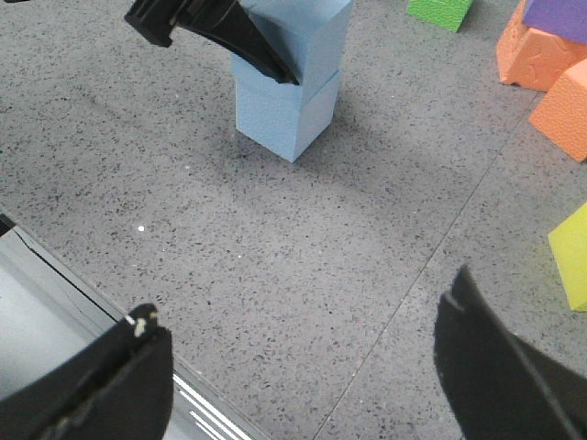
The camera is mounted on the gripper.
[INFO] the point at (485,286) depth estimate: 32.6 centimeters
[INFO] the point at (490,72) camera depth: 45.9 centimeters
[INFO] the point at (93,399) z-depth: 7.8 centimeters
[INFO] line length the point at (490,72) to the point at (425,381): 32.3 centimeters
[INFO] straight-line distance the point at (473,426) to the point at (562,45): 41.9 centimeters
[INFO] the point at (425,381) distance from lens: 28.5 centimeters
